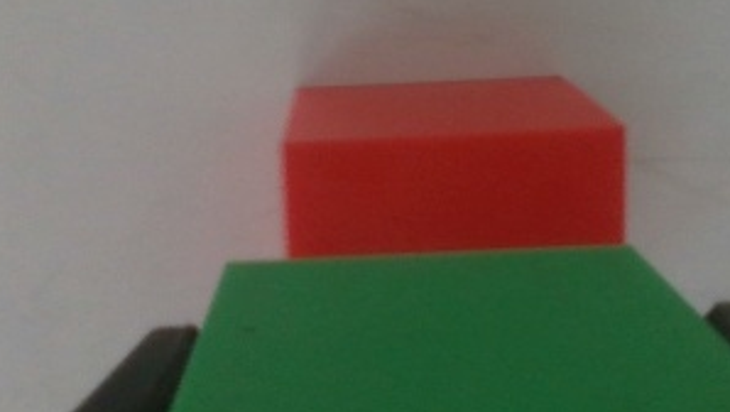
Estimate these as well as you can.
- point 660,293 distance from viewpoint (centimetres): 12.7
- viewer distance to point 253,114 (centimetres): 20.5
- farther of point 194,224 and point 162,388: point 194,224
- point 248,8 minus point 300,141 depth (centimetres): 3.3
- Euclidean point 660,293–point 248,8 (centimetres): 10.2
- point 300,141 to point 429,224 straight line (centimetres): 2.3
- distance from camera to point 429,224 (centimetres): 16.7
